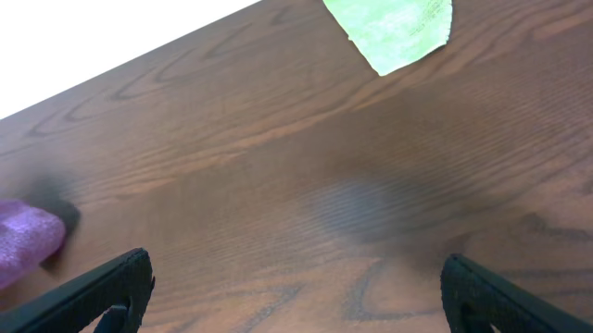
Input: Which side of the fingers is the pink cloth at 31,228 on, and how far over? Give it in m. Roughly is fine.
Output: With respect to the gripper tips, the lateral displacement of the pink cloth at 31,228 is 0.33 m to the left.
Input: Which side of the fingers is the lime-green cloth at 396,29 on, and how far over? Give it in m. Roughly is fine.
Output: With respect to the gripper tips, the lateral displacement of the lime-green cloth at 396,29 is 0.14 m to the right.
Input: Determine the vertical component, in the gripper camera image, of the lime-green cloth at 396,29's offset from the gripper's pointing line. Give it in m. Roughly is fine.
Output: In the wrist view, the vertical jog that puts the tool tip in line with the lime-green cloth at 396,29 is 0.07 m up.
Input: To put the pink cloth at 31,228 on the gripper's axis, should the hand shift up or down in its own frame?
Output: To aim directly at the pink cloth at 31,228, the end effector must shift, in its own frame, down.
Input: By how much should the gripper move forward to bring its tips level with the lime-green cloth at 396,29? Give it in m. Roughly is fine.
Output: In the gripper's forward direction, the gap from the tips to the lime-green cloth at 396,29 measures 0.38 m.
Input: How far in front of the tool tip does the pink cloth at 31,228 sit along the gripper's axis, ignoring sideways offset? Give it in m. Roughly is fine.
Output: The approach depth from the fingertips to the pink cloth at 31,228 is about 0.24 m.
